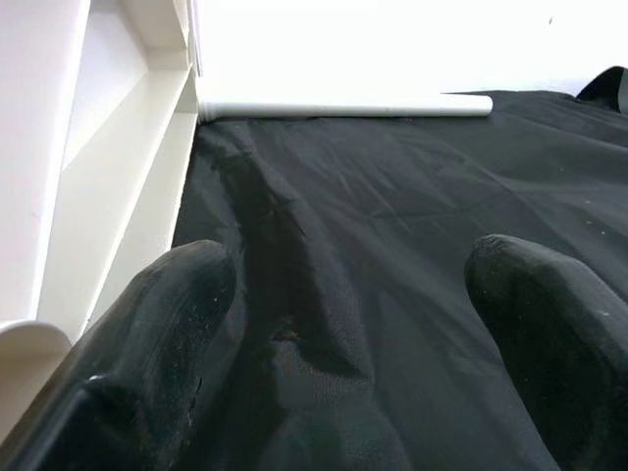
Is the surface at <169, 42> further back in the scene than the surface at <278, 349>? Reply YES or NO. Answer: YES
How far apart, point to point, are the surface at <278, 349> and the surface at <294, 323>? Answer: 17 mm
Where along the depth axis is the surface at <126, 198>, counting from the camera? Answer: 176 mm
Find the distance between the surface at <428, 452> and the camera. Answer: 131 mm
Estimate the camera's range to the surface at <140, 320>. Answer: 62 mm
